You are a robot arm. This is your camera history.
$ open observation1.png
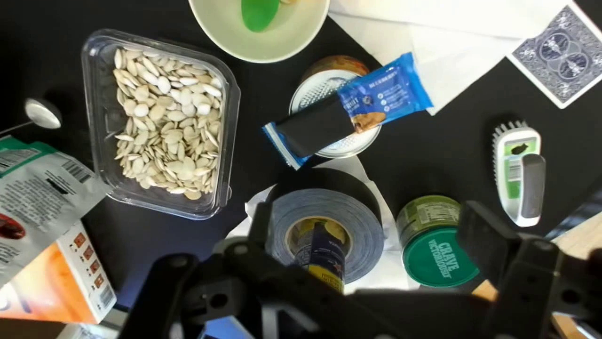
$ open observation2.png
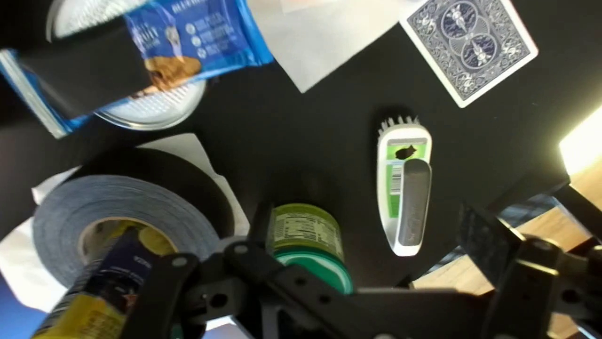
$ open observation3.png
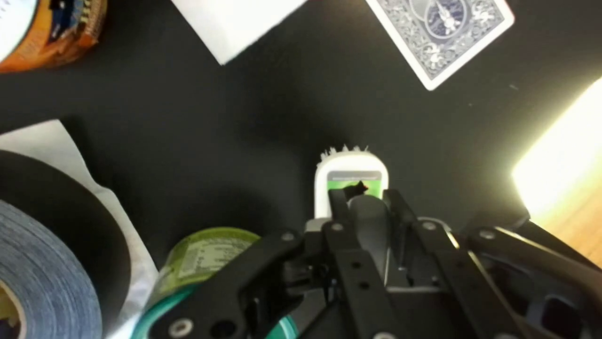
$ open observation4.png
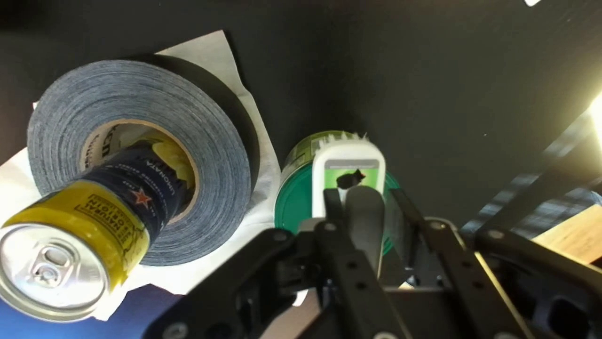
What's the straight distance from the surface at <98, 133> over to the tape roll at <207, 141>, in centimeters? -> 7.2 centimeters
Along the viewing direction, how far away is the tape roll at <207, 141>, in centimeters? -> 22.7 centimeters
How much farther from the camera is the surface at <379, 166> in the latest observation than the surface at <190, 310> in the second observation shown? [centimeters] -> 8.4 centimeters
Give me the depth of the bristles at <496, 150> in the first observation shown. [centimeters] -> 35.1 centimeters
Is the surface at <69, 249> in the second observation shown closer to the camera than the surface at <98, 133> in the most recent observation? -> No
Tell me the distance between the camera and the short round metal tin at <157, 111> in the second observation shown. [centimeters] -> 20.2 centimeters
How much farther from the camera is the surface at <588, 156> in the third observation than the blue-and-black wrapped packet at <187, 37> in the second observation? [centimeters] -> 6.8 centimeters
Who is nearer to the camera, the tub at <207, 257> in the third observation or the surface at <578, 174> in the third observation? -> The tub at <207, 257> in the third observation
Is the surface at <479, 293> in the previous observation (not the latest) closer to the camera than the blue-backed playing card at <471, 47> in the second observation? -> Yes
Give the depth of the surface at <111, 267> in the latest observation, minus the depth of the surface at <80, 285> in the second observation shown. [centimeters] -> -7.1 centimeters
